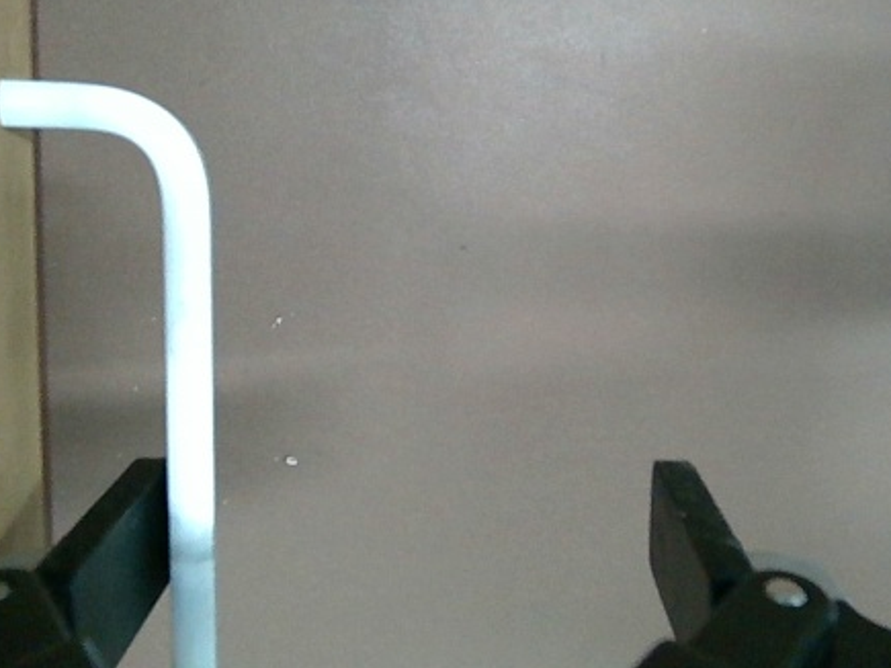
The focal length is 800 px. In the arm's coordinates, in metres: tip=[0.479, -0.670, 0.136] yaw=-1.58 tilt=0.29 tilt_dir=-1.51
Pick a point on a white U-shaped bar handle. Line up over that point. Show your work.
White U-shaped bar handle: pixel (33, 105)
Going straight down, the gripper lands at: (333, 356)
Offset right in the picture: about -0.064 m
Offset up in the picture: about 0.083 m
Picture right, in the arm's axes = (cos(yaw), sin(yaw)) = (cos(-1.58), sin(-1.58)) = (-0.009, -1.000)
Picture up, in the arm's axes = (-sin(yaw), cos(yaw)) = (1.000, -0.009)
Move = offset right * picture right + offset up * picture up = -0.064 * (-0.009, -1.000) + 0.083 * (1.000, -0.009) = (0.084, 0.063) m
New position = tip + move = (0.479, -0.670) + (0.084, 0.063) = (0.563, -0.607) m
Length of the move = sqrt(0.084^2 + 0.063^2) = 0.105 m
Lined up to begin with (within 0.02 m)? 0.105 >= 0.02, so no
